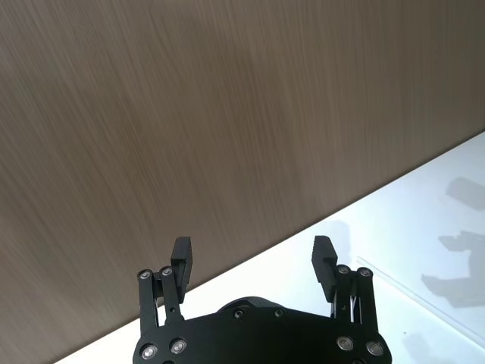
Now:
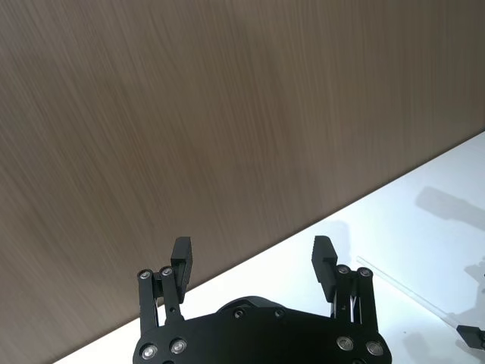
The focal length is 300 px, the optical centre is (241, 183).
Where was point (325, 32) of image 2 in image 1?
[325, 32]
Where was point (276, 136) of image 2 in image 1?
[277, 136]
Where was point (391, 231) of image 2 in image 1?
[391, 231]
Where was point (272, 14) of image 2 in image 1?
[272, 14]
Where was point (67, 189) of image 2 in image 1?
[67, 189]
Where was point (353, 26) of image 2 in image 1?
[353, 26]
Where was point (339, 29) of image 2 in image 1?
[340, 29]
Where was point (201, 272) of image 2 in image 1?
[201, 272]
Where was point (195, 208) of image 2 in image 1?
[196, 209]
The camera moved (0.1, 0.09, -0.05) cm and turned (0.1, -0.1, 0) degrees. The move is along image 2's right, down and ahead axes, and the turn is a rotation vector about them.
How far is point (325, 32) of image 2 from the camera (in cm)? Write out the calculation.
Match in image 1: (325, 32)
Lens distortion: small
With the camera's turn undone = (325, 32) rotated by (-0.1, 0.1, 0) degrees = (325, 33)
Disparity in y = 33 - 32 = 1 px, too small to triangulate
Depth ≈ 42.5 cm
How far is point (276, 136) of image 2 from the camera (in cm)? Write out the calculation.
Match in image 1: (277, 136)
Lens distortion: small
With the camera's turn undone = (277, 136) rotated by (-0.1, 0.1, 0) degrees = (278, 137)
Disparity in x = 278 - 276 = 2 px, too small to triangulate
Depth ≈ 44.3 cm
